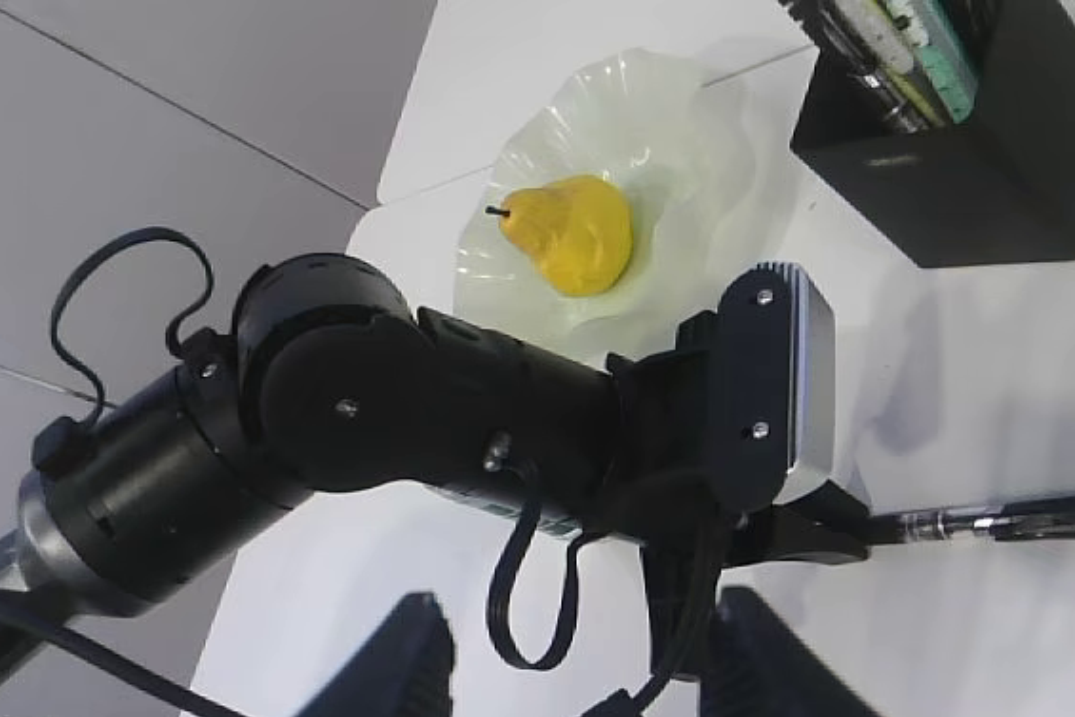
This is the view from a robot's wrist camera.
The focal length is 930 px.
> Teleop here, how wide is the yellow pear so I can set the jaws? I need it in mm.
About 71 mm across.
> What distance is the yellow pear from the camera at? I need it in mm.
Depth: 550 mm.
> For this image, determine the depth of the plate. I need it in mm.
Looks like 557 mm.
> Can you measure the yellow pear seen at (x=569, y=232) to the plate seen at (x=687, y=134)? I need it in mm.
93 mm or so.
